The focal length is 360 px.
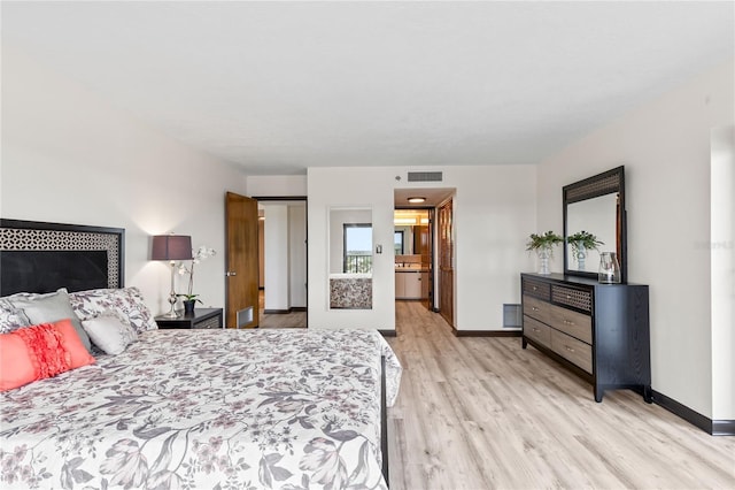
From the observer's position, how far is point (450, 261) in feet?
20.2

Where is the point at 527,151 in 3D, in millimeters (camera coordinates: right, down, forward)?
(2000, -1169, 4453)

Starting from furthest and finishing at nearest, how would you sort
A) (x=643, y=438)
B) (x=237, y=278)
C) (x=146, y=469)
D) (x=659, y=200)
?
(x=237, y=278), (x=659, y=200), (x=643, y=438), (x=146, y=469)

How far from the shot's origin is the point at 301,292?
24.5ft

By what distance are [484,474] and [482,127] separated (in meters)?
2.94

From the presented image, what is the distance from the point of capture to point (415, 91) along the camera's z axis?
8.90 feet

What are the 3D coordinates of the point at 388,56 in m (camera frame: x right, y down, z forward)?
(0.13, -1.17, 2.22)

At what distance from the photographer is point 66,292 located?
225 cm

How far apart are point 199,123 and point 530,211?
442cm

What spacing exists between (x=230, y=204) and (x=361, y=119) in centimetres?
255

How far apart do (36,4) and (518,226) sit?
5236 millimetres

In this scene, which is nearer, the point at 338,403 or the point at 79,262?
the point at 338,403

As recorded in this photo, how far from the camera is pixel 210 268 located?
4.54 m

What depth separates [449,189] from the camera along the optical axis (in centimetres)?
540

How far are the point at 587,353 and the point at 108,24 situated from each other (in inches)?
162

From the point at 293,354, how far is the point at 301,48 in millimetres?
1801

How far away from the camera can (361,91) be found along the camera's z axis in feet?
8.87

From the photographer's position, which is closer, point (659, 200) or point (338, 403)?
point (338, 403)

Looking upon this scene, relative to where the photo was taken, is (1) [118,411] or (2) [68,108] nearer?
(1) [118,411]

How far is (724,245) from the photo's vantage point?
242 cm

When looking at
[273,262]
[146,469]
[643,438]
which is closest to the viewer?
[146,469]

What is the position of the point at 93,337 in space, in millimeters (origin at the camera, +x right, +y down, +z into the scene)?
(-1615, 545, 2104)

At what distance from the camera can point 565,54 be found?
86.3 inches
